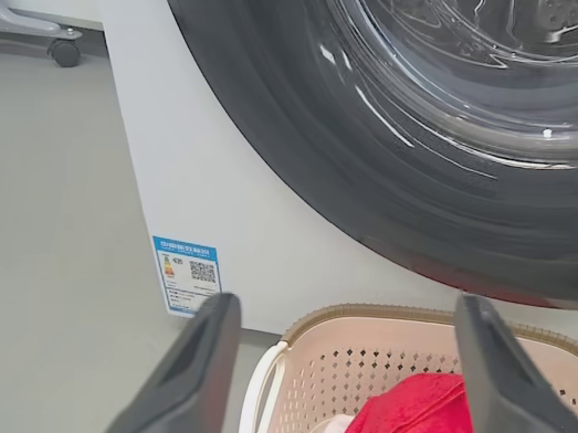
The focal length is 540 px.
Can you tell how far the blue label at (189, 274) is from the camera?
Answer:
about 54.8 cm
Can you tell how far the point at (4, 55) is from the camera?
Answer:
about 115.8 cm
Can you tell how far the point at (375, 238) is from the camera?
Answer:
about 38.7 cm
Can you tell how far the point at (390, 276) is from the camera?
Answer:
about 47.2 cm
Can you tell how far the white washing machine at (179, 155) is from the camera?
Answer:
about 46.0 cm
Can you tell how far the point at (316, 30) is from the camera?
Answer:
about 36.1 cm
